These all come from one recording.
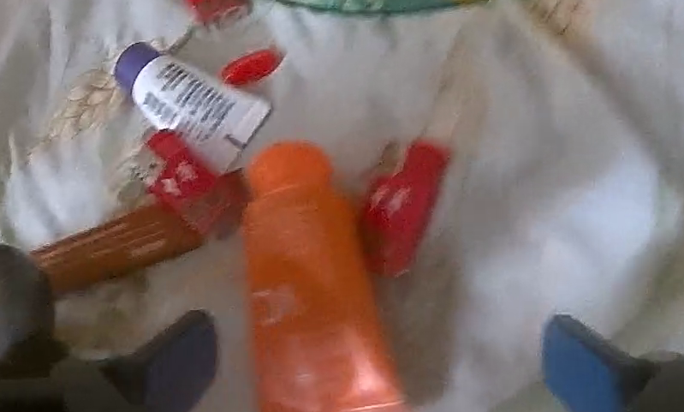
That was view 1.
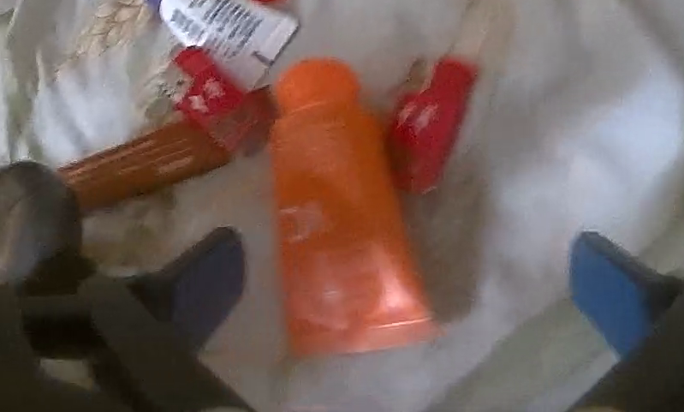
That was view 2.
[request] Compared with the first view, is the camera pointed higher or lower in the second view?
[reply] lower
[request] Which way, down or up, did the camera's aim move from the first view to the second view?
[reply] down
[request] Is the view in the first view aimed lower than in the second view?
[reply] no
